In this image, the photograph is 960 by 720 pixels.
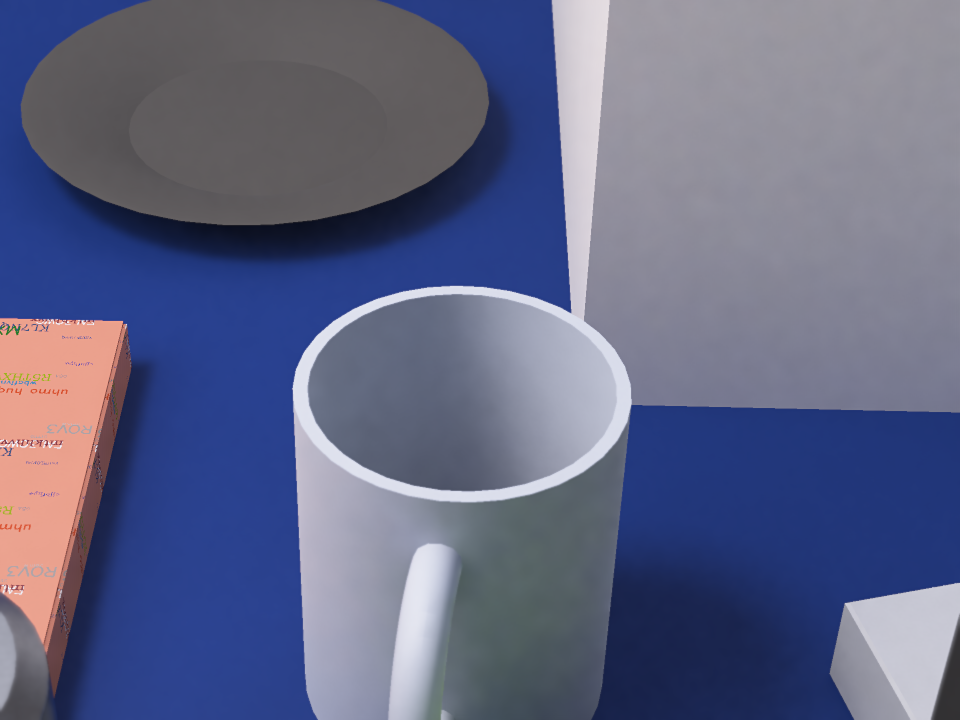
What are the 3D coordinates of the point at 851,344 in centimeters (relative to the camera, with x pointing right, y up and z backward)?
(10.1, 0.4, -50.6)

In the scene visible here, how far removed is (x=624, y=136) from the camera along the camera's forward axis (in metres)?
0.465

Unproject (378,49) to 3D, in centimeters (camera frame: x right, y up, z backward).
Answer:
(-3.5, 10.8, -65.1)

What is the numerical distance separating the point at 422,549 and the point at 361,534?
0.047ft

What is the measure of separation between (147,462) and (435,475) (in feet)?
0.303

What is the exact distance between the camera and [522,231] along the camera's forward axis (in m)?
0.584

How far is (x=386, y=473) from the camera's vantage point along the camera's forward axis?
1.440 ft

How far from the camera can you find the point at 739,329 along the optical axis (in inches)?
19.81

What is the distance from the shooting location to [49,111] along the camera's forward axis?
0.605 meters

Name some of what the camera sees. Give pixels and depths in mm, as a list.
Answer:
- plate (254, 108): 630 mm

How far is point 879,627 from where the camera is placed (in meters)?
0.421

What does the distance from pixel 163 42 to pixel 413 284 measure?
154 mm

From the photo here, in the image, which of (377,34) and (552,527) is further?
(377,34)

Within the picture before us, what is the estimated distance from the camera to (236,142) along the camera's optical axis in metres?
0.613

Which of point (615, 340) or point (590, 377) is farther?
point (615, 340)

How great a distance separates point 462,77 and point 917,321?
0.646 ft

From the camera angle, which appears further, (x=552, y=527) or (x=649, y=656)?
(x=649, y=656)

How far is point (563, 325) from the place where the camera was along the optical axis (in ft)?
1.334
